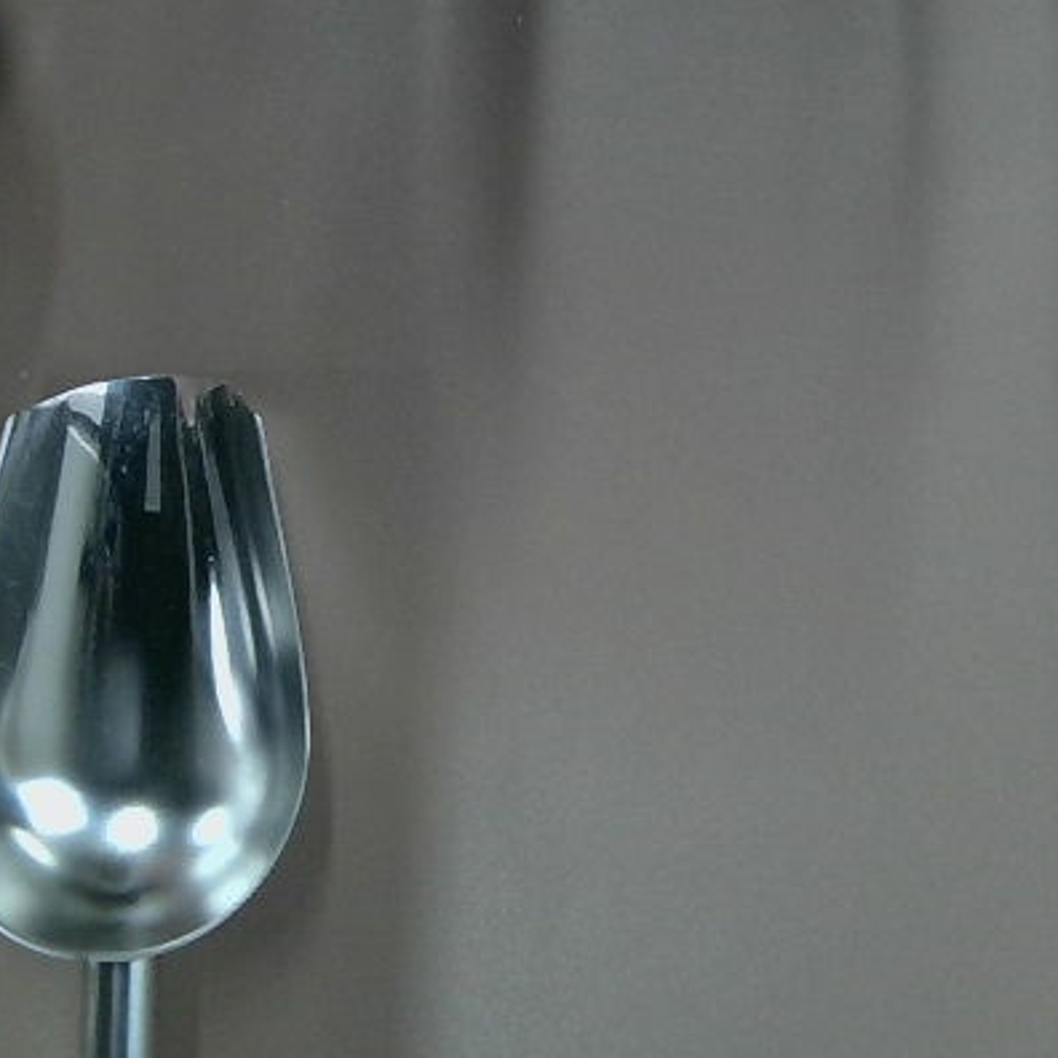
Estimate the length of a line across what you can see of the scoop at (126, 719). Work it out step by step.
Real span ≈ 14.7 cm
Edges: (74, 957), (200, 391)
Apparent span = √((200 − 74)² + (957 − 391)²) = 580 px
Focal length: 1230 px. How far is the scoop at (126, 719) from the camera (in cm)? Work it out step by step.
Depth = focal length × real span / apparent span = 1230 × 14.7 / 580 = 31.2 cm
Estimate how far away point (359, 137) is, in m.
0.35
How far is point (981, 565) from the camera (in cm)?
33.8
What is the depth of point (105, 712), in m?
0.32
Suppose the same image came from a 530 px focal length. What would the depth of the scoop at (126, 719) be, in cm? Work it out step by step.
Depth = focal length × real span / apparent span = 530 × 14.7 / 580 = 13.4 cm
